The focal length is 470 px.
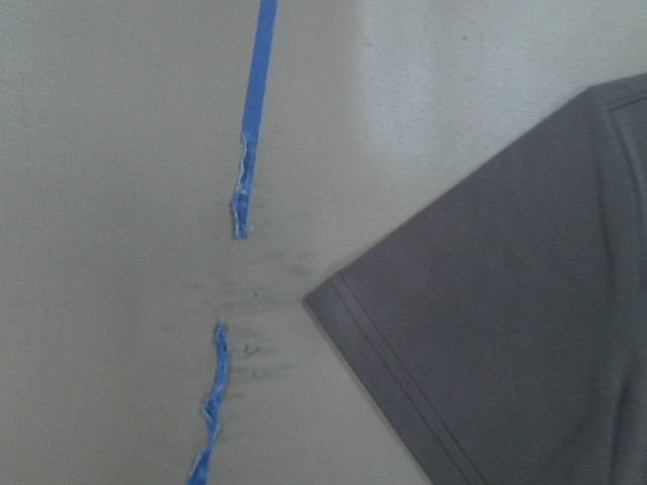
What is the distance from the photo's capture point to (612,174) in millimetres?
282

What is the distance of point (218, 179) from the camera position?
0.259m

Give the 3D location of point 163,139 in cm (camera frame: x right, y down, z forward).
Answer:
(-8.9, -5.8, 26.0)

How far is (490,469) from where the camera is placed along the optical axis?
0.794 ft

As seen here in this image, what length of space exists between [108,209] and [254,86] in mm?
106

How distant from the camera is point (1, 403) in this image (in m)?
0.229

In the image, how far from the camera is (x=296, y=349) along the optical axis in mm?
246

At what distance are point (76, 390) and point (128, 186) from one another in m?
0.108

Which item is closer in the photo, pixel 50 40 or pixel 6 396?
pixel 6 396

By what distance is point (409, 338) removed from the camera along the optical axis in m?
0.252

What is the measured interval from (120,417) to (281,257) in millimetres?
113

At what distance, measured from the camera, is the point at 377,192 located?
0.266 m

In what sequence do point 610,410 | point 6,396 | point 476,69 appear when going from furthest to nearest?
1. point 476,69
2. point 610,410
3. point 6,396

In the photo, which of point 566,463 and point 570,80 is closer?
point 566,463

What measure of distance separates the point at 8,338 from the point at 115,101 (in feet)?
0.449

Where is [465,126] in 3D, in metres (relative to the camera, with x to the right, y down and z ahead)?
(0.084, -0.070, 0.279)

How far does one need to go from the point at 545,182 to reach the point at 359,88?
0.123 m

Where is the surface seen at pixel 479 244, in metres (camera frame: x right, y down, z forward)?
(0.088, -0.001, 0.266)

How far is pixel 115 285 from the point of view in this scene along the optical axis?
244 mm

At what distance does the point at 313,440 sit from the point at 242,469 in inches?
1.49

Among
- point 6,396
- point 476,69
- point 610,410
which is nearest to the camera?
point 6,396

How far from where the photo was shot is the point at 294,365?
0.801 feet

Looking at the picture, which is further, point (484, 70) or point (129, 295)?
point (484, 70)
